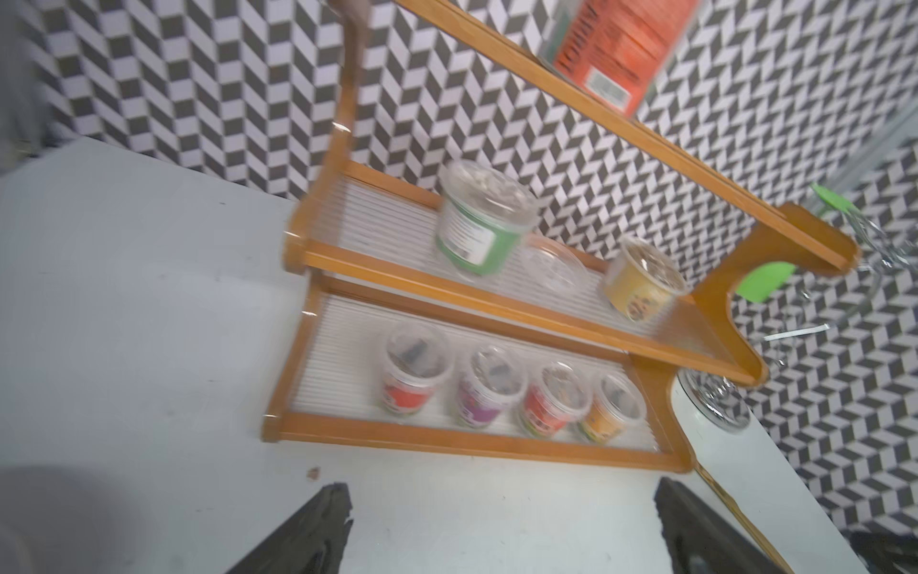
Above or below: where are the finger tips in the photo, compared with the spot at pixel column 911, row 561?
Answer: The finger tips appear above the spot at pixel column 911, row 561 in the photo.
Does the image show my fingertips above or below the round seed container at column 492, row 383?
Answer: In the image, the fingertips are below the round seed container at column 492, row 383.
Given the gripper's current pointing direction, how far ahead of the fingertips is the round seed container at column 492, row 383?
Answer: 183 mm ahead.
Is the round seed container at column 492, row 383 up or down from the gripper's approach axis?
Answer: Move down.
